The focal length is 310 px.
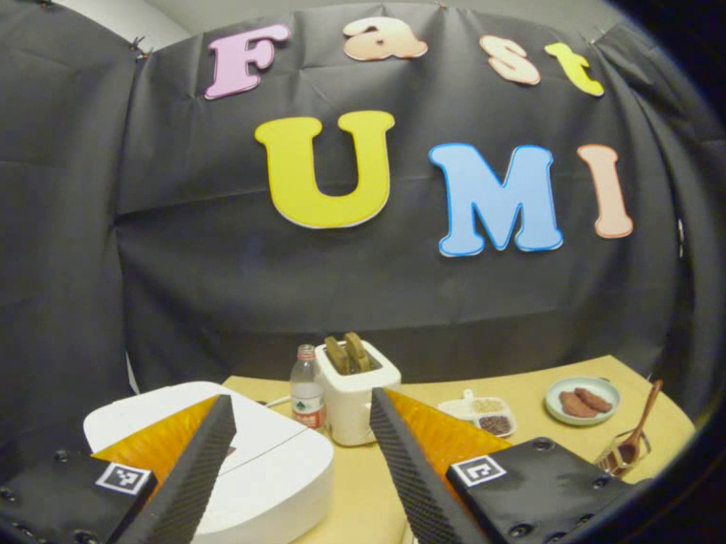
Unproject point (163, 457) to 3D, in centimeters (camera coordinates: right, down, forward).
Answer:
(-6.4, 7.6, 7.1)

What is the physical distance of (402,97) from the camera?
722 millimetres

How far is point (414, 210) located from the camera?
0.755 meters

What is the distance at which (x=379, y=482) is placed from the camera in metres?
0.440

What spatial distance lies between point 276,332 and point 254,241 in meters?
0.290

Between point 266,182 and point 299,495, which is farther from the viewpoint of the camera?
point 266,182

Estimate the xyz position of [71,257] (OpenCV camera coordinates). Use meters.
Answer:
(-0.825, -0.041, 0.576)

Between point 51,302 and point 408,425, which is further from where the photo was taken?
point 51,302

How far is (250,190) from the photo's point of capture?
0.748 m

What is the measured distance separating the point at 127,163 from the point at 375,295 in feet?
3.132

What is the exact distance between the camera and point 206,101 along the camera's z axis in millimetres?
737

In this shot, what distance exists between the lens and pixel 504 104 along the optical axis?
717mm

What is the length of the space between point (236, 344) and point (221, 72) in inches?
40.13

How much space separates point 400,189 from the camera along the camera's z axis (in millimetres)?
751

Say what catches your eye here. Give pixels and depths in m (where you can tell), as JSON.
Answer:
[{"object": "white rice cooker", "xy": [249, 480], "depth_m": 0.228}, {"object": "chopstick holder", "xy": [622, 456]}, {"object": "water bottle", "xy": [307, 391]}, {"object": "wooden table", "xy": [354, 528]}, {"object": "pale green plate", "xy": [582, 401]}, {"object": "white toaster", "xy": [356, 389], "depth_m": 0.524}]

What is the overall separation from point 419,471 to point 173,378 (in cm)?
103.3

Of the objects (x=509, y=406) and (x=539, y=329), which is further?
(x=539, y=329)

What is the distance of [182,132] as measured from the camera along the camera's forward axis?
74.5 cm
